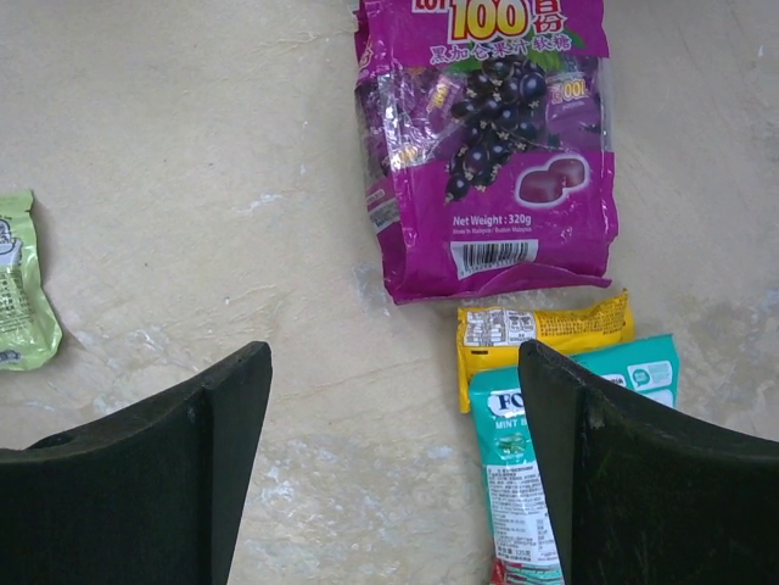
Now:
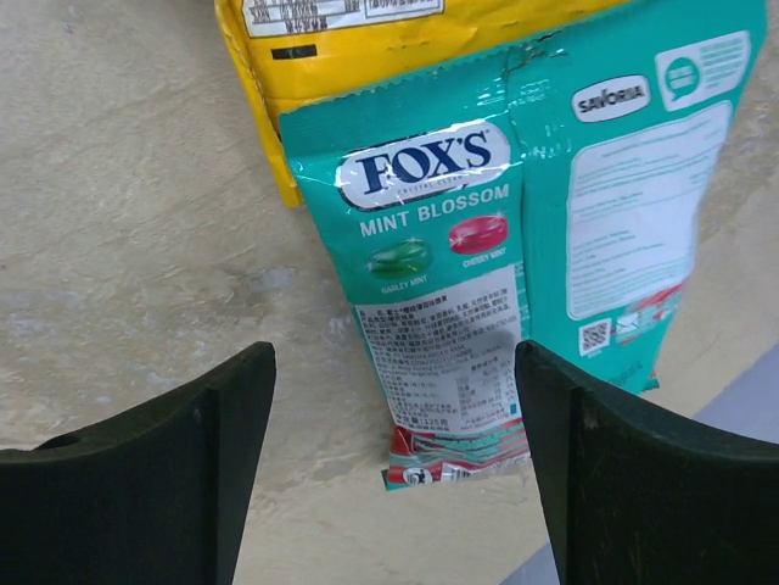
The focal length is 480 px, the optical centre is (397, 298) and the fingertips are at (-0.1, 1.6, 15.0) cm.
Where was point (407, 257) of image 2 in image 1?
[514, 442]
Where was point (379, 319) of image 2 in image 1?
[497, 475]
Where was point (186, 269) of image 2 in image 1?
[403, 439]
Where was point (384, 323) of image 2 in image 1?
[500, 477]
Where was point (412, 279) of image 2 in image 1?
[516, 454]
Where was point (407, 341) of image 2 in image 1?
[511, 490]
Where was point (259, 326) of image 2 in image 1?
[428, 478]
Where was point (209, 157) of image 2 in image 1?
[427, 388]
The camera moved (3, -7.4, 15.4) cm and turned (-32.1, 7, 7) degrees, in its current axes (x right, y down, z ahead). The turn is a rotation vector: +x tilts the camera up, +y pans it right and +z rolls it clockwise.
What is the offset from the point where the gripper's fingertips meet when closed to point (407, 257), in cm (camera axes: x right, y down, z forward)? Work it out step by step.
In image 1: (514, 442)
Lens distortion: small
With the camera's turn undone = (514, 442) rotated by (32.1, -7, -7) degrees = (452, 154)
Parallax in y = 154 - 257 = -103 px
Pixels from centre = 154 - 298 = -144 px
Depth = (focal length · move down - pixels from centre · move ahead) / parallax = (480 · (-7.4) - (-144) · 15.4) / (-103) = (-3552 - (-2217.6)) / (-103) = -1334.4 / (-103) = 13.0 cm
Right of the camera = (x - centre x) · depth / focal length = (407 - 397) · 13.0 / 480 = 0.3 cm
Down from the camera = (y - centre y) · depth / focal length = (257 - 298) · 13.0 / 480 = -1.1 cm
From the fingertips = (right, down, depth) - fingertips = (0.3, -1.1, 13.0) - (-0.1, 1.6, 15.0) = (0.4, -2.7, -2.0) cm
If I closed now, would that point be between the fingertips? no
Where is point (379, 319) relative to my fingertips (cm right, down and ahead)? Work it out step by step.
In image 1: (497, 475)
Lens distortion: small
With the camera's turn undone = (497, 475) rotated by (32.1, -7, -7) degrees = (437, 188)
Parallax in y = 188 - 319 = -131 px
Pixels from centre = 188 - 298 = -110 px
Depth = (focal length · move down - pixels from centre · move ahead) / parallax = (480 · (-7.4) - (-110) · 15.4) / (-131) = (-3552 - (-1694)) / (-131) = -1858 / (-131) = 14.2 cm
Right of the camera = (x - centre x) · depth / focal length = (379 - 397) · 14.2 / 480 = -0.5 cm
Down from the camera = (y - centre y) · depth / focal length = (319 - 298) · 14.2 / 480 = 0.6 cm
From the fingertips = (right, down, depth) - fingertips = (-0.5, 0.6, 14.2) - (-0.1, 1.6, 15.0) = (-0.4, -1.0, -0.8) cm
If I closed now, would that point be between the fingertips? maybe
